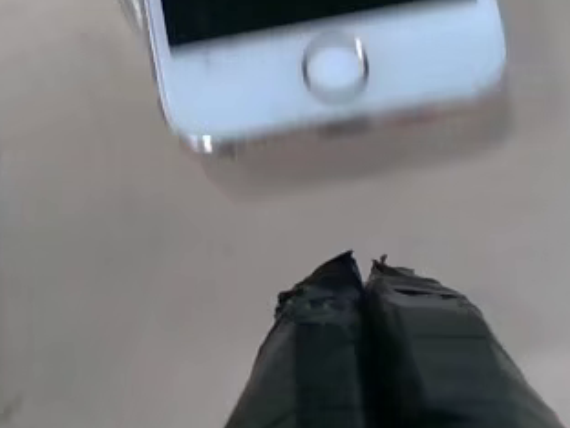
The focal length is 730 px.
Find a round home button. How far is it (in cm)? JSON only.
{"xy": [335, 59], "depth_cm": 11.2}
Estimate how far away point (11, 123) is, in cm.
12.7
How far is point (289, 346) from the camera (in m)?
0.072
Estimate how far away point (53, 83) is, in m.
0.128
